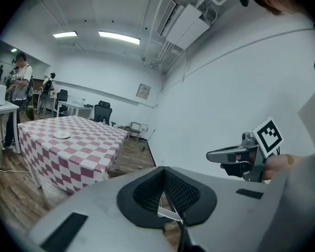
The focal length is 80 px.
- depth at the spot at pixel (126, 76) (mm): 2811
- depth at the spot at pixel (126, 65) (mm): 2705
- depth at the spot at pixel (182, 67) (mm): 1770
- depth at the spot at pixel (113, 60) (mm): 2523
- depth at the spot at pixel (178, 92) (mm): 1684
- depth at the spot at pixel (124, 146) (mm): 2263
